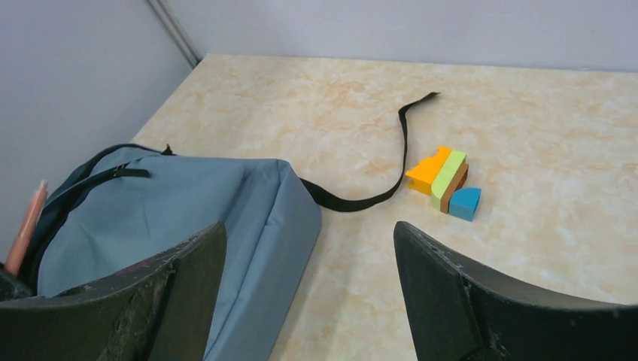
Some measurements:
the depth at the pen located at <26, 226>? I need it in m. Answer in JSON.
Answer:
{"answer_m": 0.304}
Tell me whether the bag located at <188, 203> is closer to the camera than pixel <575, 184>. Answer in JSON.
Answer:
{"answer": true}
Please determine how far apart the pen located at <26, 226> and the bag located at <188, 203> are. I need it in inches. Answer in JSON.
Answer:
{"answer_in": 5.7}
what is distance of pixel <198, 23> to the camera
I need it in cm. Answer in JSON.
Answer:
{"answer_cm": 77.7}
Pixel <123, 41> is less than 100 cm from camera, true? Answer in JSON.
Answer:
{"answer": true}
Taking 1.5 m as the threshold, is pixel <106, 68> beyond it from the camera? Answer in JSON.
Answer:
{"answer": false}
